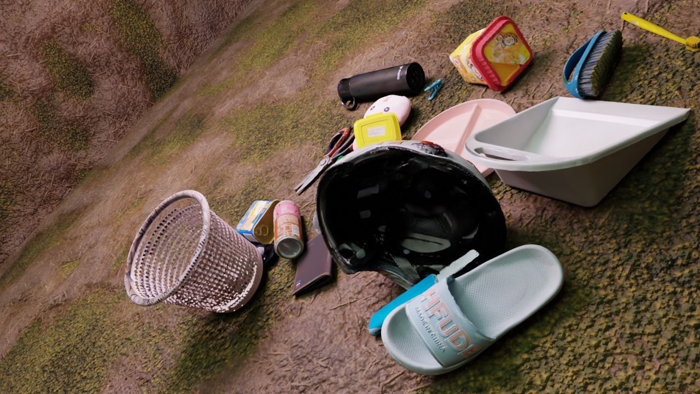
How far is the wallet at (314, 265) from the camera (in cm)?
94.4
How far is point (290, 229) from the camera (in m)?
0.999
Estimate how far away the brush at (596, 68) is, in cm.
84.5
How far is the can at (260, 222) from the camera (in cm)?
112.2
